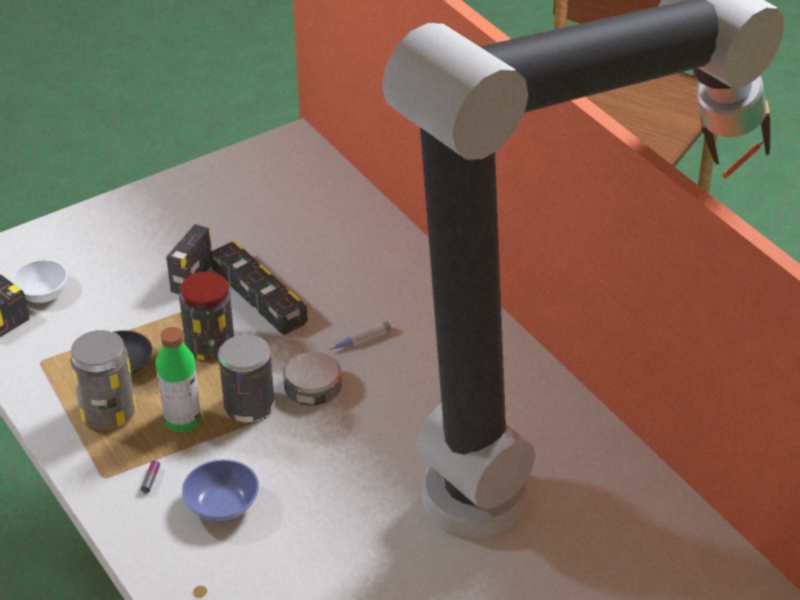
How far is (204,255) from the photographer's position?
2684mm

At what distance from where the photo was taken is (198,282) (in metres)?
2.507

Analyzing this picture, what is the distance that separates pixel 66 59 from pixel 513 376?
2436 millimetres

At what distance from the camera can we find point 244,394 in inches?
95.10

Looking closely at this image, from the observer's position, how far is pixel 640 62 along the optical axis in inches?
77.97

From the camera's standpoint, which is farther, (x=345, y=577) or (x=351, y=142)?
(x=351, y=142)

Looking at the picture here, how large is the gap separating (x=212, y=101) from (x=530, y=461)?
2.375 meters

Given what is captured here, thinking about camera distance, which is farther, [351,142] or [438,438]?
[351,142]

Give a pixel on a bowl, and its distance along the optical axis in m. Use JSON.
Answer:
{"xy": [41, 279], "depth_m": 2.686}

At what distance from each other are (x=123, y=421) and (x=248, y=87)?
216.2 cm

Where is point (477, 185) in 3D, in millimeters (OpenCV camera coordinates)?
(86, -127, 1905)

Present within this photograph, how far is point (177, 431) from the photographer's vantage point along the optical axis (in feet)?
8.024

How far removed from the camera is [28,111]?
14.460 feet

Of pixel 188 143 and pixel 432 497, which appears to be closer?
pixel 432 497

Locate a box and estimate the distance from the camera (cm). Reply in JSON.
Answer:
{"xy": [189, 256], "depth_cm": 263.7}

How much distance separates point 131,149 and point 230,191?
148.7cm

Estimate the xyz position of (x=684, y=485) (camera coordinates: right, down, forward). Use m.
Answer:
(0.392, 0.256, 2.362)

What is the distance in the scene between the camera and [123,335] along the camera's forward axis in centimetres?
257.4

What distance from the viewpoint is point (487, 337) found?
6.820ft
